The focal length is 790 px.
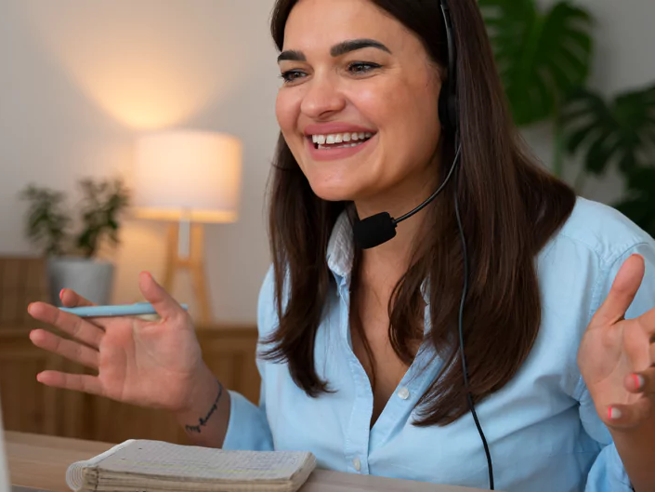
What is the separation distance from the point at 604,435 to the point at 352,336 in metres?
0.36

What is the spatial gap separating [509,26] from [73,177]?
186cm

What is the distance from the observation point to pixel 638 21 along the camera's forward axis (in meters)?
3.30

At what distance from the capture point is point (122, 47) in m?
3.06

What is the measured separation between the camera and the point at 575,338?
94 cm

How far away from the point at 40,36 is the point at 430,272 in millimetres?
2285

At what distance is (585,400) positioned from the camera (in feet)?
3.11

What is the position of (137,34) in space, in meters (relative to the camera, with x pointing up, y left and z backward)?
(0.83, 0.75, -3.10)

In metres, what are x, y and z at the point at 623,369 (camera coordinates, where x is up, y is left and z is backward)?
(-0.11, -0.26, -0.70)

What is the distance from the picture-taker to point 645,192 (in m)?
2.97

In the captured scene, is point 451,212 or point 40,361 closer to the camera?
point 451,212

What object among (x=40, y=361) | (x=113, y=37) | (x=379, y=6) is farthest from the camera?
(x=113, y=37)

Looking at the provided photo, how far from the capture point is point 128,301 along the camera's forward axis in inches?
119

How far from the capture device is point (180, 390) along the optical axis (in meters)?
1.02

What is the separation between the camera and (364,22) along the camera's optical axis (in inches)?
41.3

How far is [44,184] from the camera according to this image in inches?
112

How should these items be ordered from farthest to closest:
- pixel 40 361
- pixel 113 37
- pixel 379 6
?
pixel 113 37, pixel 40 361, pixel 379 6

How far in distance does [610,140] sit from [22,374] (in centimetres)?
238

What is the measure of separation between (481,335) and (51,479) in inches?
20.2

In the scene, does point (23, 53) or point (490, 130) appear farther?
point (23, 53)

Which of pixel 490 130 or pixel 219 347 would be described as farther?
pixel 219 347

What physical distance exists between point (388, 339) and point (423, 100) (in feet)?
1.08

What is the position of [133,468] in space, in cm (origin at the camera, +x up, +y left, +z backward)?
(-19, 17, -68)
